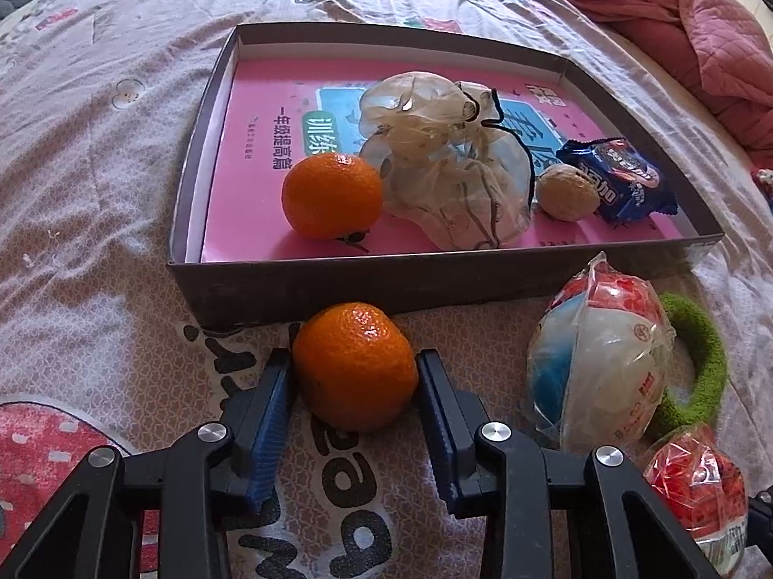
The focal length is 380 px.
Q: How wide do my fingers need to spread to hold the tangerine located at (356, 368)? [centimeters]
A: Just about 3.4 centimeters.
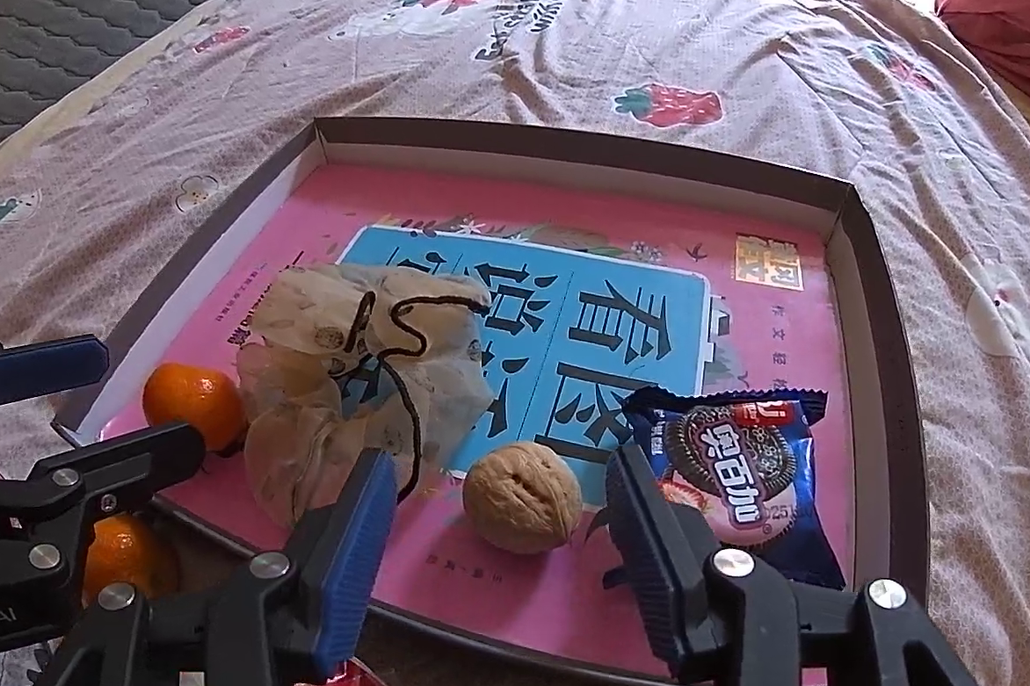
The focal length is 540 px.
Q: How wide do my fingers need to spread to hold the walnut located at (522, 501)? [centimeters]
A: Just about 3.3 centimeters.
